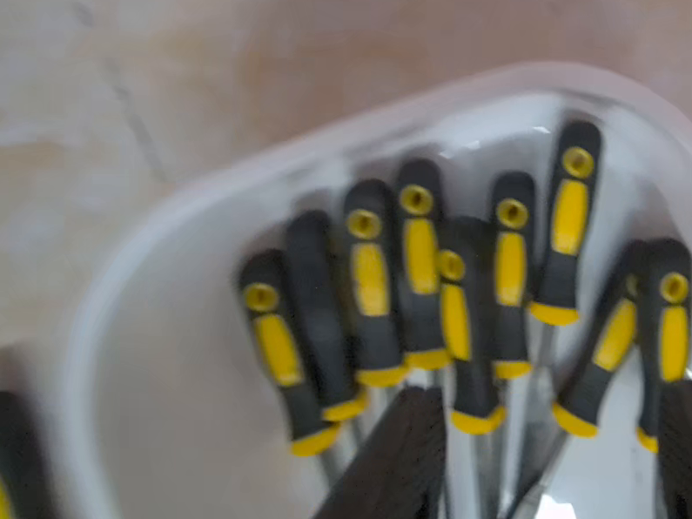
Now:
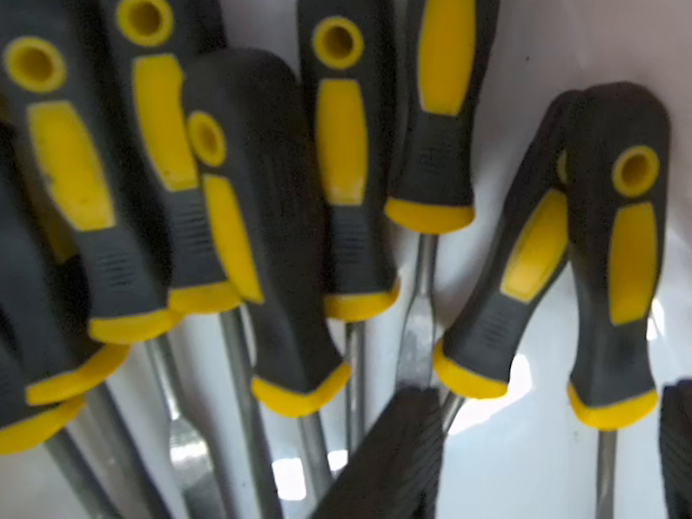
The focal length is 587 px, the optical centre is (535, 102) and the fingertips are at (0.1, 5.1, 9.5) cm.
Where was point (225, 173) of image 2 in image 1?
[459, 283]
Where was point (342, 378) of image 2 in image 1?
[500, 414]
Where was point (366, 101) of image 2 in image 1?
[526, 245]
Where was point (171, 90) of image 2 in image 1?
[427, 238]
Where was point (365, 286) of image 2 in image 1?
[515, 356]
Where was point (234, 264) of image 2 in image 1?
[453, 336]
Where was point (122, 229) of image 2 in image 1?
[387, 316]
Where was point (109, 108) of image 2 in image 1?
[391, 248]
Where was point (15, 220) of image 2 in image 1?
[333, 310]
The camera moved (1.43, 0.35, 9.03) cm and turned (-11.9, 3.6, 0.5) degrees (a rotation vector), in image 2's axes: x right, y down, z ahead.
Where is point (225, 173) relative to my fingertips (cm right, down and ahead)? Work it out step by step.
In image 1: (459, 283)
Lens distortion: small
With the camera's turn undone = (459, 283) rotated by (11.9, -3.6, -0.5) degrees = (426, 158)
Parallax in x = 426 - 225 = 201 px
Pixels from centre = 426 - 535 = -109 px
Depth = (focal length * move right - pixels from centre * move ahead) / parallax = (587 * 1.43 - (-109) * 9.03) / 201 = (839.41 - (-984.27)) / 201 = 1823.68 / 201 = 9.1 cm
Right of the camera = (x - centre x) * depth / focal length = (225 - 535) * 9.1 / 587 = -4.8 cm
Down from the camera = (y - centre y) * depth / focal length = (173 - 102) * 9.1 / 587 = 1.1 cm
From the fingertips = (right, down, depth) - fingertips = (-4.8, 1.1, 9.1) - (0.1, 5.1, 9.5) = (-4.9, -4.0, -0.4) cm
Would the fingertips close on that exact spot? no
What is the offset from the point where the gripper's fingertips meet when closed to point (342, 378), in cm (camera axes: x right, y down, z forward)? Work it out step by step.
In image 1: (500, 414)
Lens distortion: small
With the camera's turn undone = (500, 414) rotated by (11.9, -3.6, -0.5) degrees = (469, 273)
Parallax in x = 469 - 342 = 127 px
Pixels from centre = 469 - 535 = -66 px
Depth = (focal length * move right - pixels from centre * move ahead) / parallax = (587 * 1.43 - (-66) * 9.03) / 127 = (839.41 - (-595.98)) / 127 = 1435.39 / 127 = 11.3 cm
Right of the camera ≈ -3.7 cm
Down from the camera ≈ 5.0 cm
From the fingertips = (right, down, depth) - fingertips = (-3.7, 5.0, 11.3) - (0.1, 5.1, 9.5) = (-3.8, -0.1, 1.8) cm
Would the fingertips close on that exact spot? no
